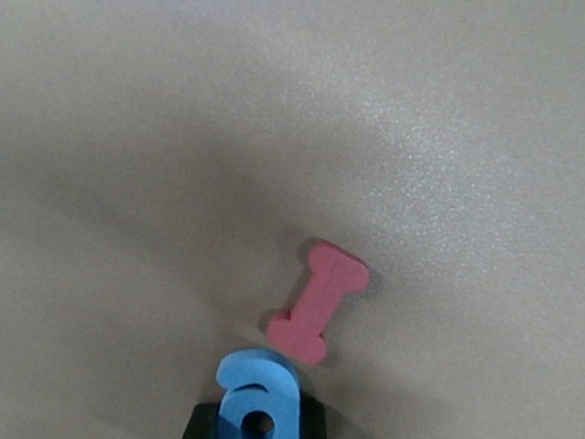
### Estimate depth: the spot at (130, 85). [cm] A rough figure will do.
The image puts the spot at (130, 85) at a depth of 14cm.

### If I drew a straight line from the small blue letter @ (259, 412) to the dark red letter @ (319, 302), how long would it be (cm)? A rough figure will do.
The distance of the small blue letter @ (259, 412) from the dark red letter @ (319, 302) is about 4cm.

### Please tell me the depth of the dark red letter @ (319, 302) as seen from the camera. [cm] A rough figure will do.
The depth at the dark red letter @ (319, 302) is 14cm.

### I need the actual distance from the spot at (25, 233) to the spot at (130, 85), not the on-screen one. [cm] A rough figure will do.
Between the spot at (25, 233) and the spot at (130, 85), the distance is 5cm.

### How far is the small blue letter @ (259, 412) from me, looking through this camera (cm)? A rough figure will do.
In camera coordinates, the small blue letter @ (259, 412) has a depth of 15cm.

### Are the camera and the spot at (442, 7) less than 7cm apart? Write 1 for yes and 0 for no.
0

